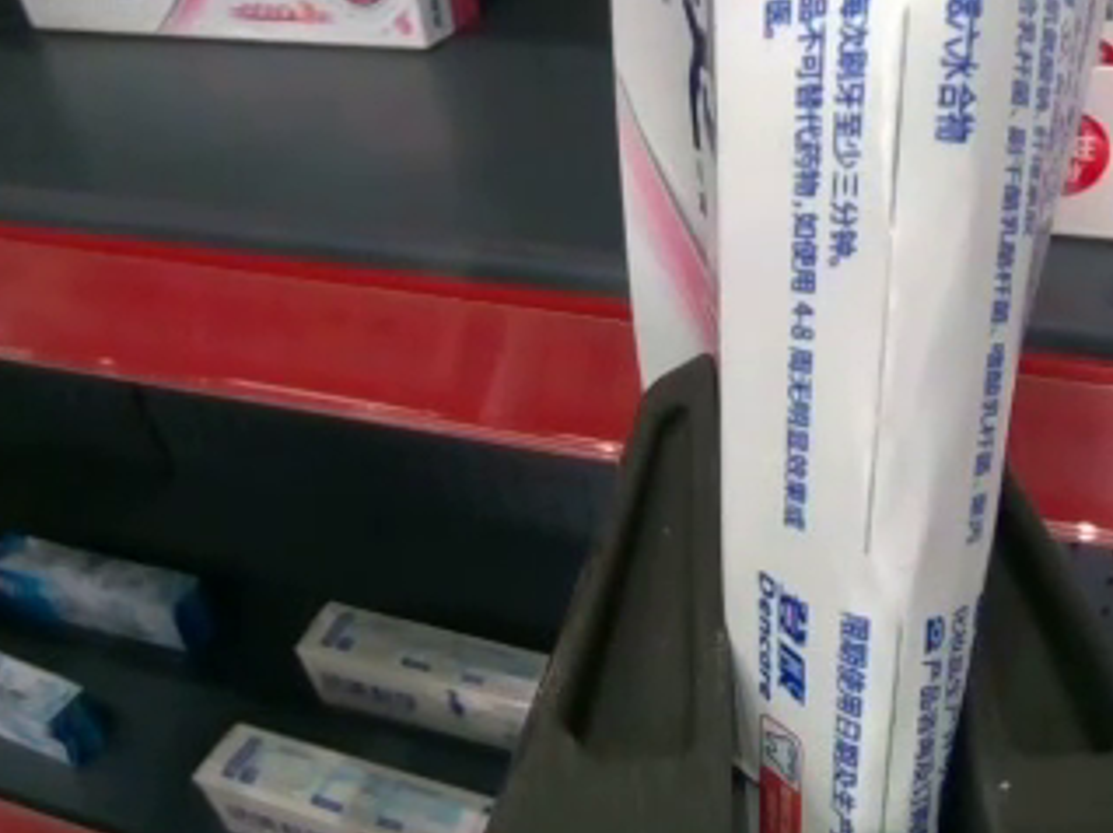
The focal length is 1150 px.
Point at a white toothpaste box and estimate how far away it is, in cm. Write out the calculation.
Pixel: (418, 673)
Edge pixels: (405, 720), (428, 628)
Apparent span = √((428 - 405)² + (720 - 628)²) = 95 px
True span ≈ 5.9 cm
Distance = focal length · true span / apparent span = 1150 · 5.9 / 95 = 71.4 cm
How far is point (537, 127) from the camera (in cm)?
37.0
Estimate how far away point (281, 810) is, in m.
0.668
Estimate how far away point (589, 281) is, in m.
0.295
